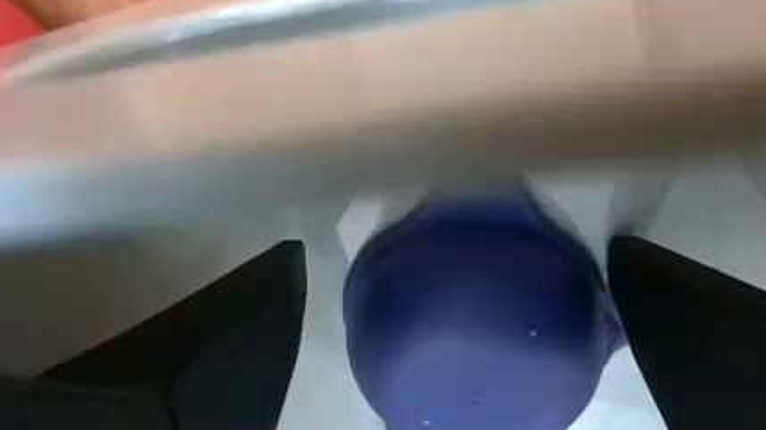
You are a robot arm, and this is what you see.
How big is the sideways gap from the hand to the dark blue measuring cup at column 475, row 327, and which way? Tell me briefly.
Probably 1 mm to the right.
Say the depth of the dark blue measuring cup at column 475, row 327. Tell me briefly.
91 mm.
